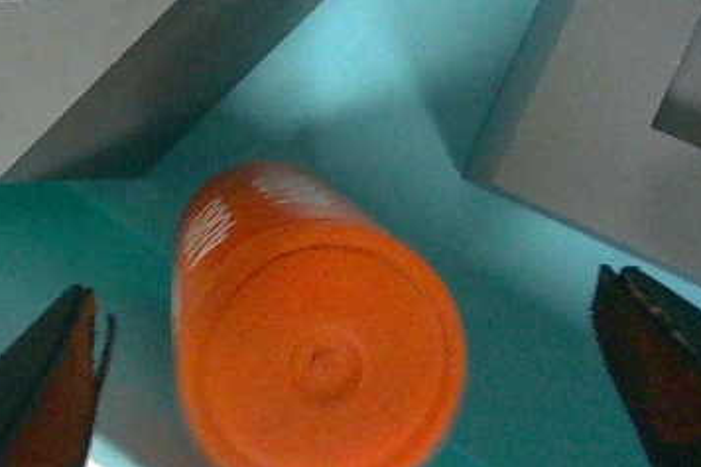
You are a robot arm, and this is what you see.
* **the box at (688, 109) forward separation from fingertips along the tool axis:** 4.7 centimetres
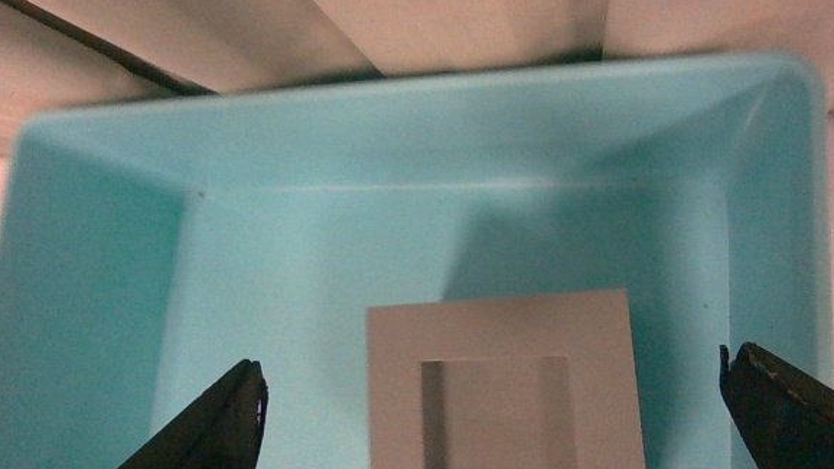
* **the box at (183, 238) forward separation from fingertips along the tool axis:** 22.0 centimetres
